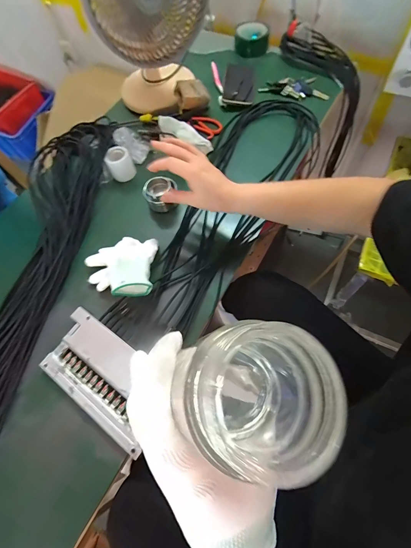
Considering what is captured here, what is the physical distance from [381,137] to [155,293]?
1062 mm

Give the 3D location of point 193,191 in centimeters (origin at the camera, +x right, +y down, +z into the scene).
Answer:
(-1.9, -12.5, 41.1)

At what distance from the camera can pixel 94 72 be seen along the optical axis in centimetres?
142.3

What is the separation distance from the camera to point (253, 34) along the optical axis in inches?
30.01

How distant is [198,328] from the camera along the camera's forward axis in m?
0.46

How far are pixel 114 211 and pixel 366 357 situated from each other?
556 millimetres

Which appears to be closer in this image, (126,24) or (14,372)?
(14,372)

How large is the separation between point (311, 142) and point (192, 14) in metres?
0.36

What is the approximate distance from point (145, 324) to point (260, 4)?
3.409 ft

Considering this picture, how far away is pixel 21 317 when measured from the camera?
45.3cm

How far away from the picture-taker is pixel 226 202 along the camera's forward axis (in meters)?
0.41

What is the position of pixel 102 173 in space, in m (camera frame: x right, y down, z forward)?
(-0.210, -0.204, 0.554)

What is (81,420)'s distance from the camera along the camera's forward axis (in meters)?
0.40

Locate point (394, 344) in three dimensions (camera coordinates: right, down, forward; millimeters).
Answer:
(708, 263, 1001)

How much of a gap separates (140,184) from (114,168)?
6.4 centimetres

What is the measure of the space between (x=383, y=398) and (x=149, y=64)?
683mm

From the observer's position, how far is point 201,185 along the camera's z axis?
407 millimetres

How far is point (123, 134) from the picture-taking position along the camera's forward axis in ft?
2.03

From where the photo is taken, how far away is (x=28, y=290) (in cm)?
47.1

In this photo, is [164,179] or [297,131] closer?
[164,179]

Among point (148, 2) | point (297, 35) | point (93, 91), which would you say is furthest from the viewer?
point (93, 91)

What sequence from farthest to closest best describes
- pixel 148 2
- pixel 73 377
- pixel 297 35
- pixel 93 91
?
pixel 93 91, pixel 297 35, pixel 148 2, pixel 73 377

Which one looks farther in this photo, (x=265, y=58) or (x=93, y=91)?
(x=93, y=91)
